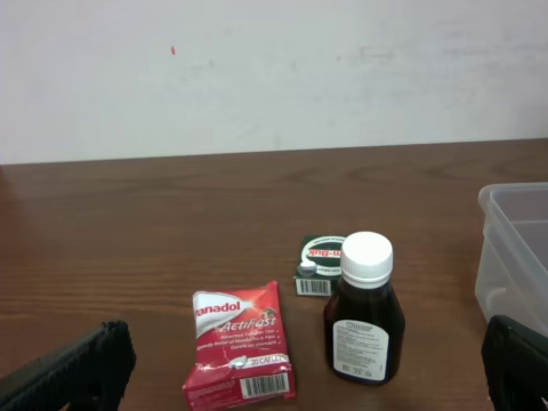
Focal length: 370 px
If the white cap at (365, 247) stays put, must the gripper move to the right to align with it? yes
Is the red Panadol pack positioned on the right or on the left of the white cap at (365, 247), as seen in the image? left
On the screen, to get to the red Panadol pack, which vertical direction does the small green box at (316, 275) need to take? down
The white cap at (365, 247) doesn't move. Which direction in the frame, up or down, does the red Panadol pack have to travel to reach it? up
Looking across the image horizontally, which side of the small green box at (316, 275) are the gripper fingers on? left
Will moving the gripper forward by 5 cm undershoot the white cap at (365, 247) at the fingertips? yes
